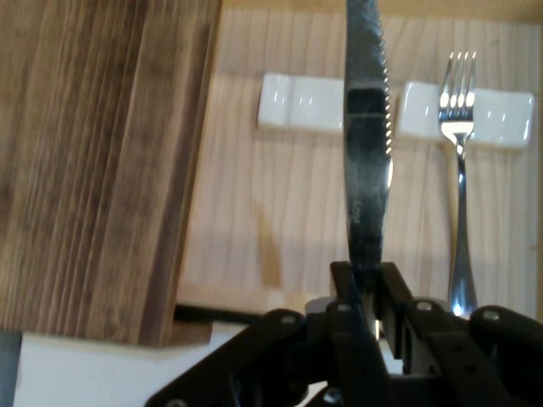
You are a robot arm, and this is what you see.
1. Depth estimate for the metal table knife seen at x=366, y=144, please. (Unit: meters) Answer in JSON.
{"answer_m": 0.159}
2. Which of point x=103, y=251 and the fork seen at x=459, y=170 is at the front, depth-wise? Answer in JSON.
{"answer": "point x=103, y=251"}
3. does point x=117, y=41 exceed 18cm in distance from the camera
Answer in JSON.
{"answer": true}
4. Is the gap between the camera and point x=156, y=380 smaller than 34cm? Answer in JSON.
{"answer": false}
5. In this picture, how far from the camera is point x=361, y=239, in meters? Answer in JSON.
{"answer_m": 0.170}
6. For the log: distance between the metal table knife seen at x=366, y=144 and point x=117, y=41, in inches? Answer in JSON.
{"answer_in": 10.4}
